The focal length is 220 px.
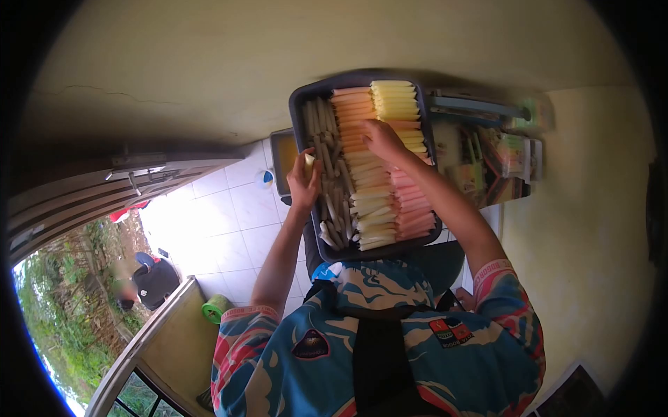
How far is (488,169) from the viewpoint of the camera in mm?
697

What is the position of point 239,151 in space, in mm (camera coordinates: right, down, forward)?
(-588, -353, 1211)

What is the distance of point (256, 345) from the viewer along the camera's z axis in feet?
0.800

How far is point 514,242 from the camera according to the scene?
109.8 cm

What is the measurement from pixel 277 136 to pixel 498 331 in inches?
52.23

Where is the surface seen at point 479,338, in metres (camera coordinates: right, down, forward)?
(0.178, 0.159, 0.182)

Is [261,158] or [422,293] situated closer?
[422,293]

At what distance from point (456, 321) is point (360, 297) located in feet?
0.605

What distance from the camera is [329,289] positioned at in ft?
1.398

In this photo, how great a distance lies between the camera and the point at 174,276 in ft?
5.791

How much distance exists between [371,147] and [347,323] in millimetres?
371

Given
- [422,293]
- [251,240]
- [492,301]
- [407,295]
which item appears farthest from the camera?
[251,240]

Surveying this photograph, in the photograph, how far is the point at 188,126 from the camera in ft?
2.078

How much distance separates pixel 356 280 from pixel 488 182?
2.278ft

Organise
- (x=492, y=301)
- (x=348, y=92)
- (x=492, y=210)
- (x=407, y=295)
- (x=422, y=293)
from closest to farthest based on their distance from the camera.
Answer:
(x=492, y=301) → (x=407, y=295) → (x=422, y=293) → (x=348, y=92) → (x=492, y=210)

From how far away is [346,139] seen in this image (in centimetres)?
59.6

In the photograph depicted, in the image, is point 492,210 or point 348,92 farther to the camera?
point 492,210

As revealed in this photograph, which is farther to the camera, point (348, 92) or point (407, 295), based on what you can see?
point (348, 92)

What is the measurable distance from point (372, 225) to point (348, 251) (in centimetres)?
10.2

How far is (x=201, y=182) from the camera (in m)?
1.343

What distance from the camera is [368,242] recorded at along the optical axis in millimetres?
613

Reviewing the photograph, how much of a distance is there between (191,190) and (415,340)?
1.653 meters

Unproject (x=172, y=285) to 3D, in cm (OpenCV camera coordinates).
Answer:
(-170.3, 80.7, 168.9)
